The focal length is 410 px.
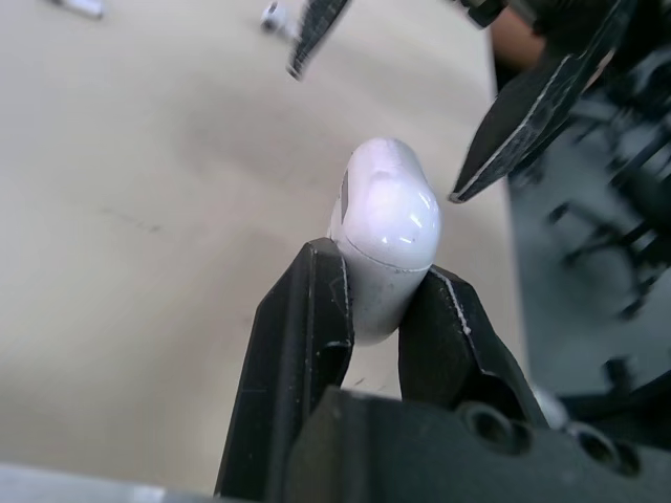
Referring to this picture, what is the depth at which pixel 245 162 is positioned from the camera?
18.4cm

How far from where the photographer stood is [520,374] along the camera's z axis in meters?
0.07

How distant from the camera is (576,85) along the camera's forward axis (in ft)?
0.38

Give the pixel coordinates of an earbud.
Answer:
(275, 16)

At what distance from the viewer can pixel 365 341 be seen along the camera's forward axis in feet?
0.30

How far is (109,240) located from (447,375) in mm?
121

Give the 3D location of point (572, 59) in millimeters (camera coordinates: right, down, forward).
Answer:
(67, -54, 115)

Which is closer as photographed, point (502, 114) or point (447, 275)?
point (447, 275)

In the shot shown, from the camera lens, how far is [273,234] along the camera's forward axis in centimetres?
16.1

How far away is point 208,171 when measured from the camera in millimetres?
174

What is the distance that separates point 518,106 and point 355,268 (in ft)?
0.25

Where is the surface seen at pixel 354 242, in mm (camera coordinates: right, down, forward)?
(3, -2, 76)

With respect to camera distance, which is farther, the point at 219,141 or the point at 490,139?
the point at 219,141

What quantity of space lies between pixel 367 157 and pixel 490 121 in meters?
0.06

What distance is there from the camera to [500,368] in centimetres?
6.4

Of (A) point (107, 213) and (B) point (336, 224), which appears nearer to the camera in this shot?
(B) point (336, 224)

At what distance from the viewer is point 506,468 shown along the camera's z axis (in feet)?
0.16

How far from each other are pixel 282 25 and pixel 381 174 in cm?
23.1
